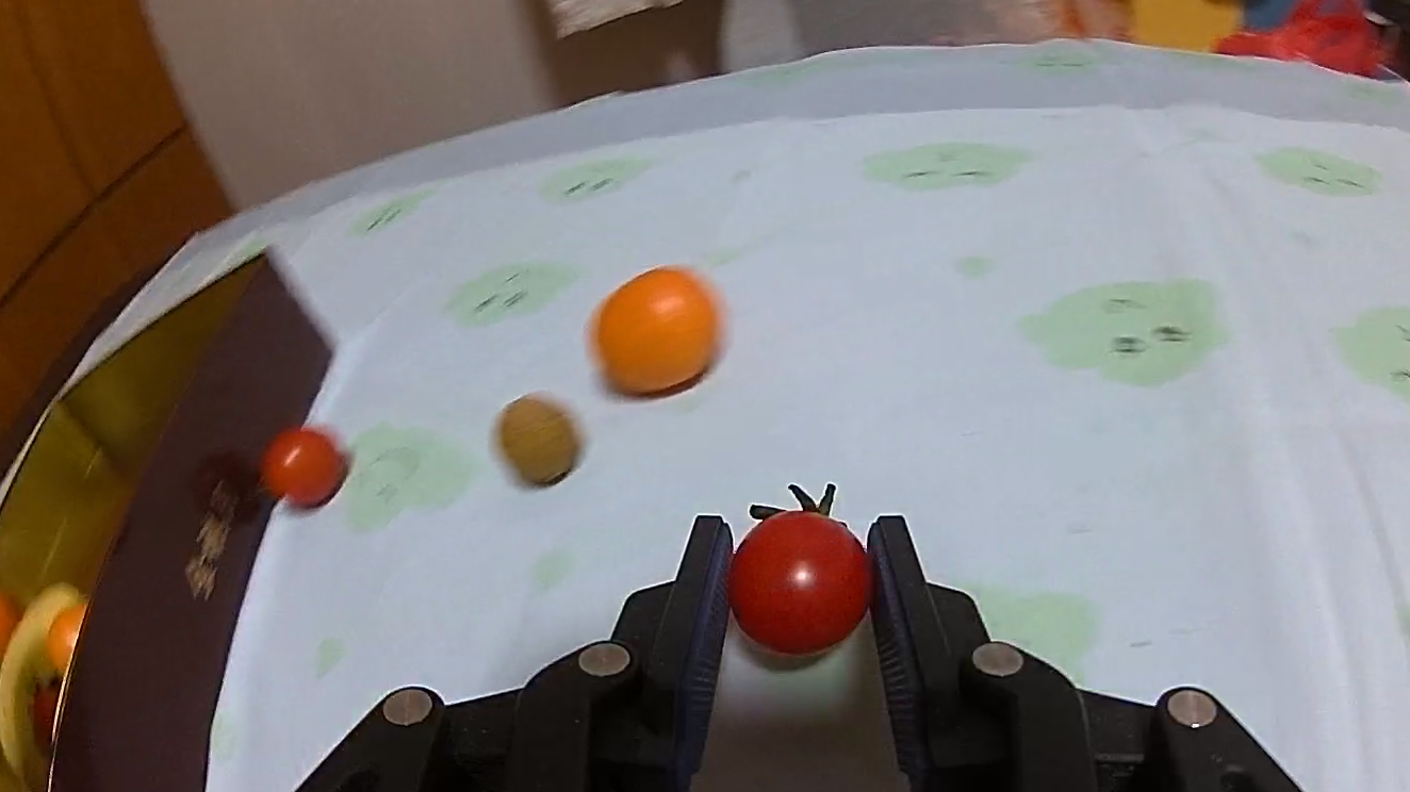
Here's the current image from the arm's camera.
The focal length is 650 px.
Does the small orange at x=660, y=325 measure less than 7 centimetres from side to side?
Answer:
yes
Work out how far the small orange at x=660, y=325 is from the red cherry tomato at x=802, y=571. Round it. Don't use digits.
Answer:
ten centimetres
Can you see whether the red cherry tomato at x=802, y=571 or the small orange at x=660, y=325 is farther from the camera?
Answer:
the small orange
